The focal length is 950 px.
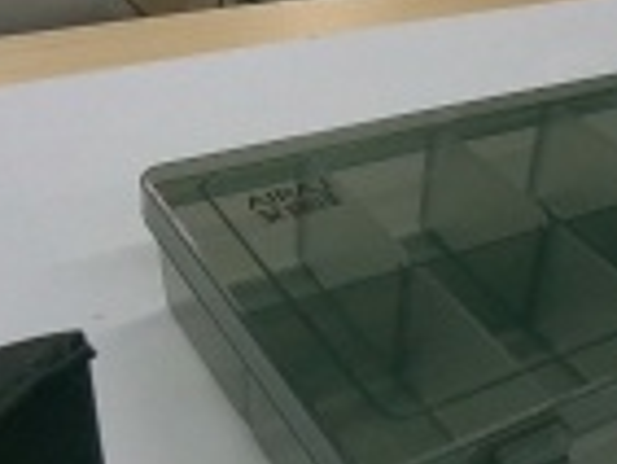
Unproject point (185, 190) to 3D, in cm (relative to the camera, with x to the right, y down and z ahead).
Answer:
(-3.4, -1.2, 29.3)

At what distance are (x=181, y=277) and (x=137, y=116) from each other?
149 millimetres

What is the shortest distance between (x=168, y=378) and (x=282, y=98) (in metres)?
0.184

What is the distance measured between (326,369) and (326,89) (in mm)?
239

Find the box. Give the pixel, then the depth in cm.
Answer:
(527, 295), 28.1 cm

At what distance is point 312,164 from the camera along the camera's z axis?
306mm

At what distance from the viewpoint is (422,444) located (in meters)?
0.207

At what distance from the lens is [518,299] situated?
0.923 feet

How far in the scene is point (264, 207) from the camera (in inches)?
11.47

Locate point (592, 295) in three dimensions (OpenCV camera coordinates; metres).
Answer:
(0.080, 0.018, 0.257)

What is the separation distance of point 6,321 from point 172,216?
6.6 centimetres

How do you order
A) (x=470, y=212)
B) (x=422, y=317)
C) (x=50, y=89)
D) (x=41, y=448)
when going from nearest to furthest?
(x=41, y=448) → (x=422, y=317) → (x=470, y=212) → (x=50, y=89)

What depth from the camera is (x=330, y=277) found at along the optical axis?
0.260m

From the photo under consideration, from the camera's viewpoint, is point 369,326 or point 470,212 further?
point 470,212

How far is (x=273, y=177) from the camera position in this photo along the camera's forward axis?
30.1cm

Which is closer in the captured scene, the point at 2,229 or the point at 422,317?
the point at 422,317

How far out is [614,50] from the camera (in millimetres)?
505

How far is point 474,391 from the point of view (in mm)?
211
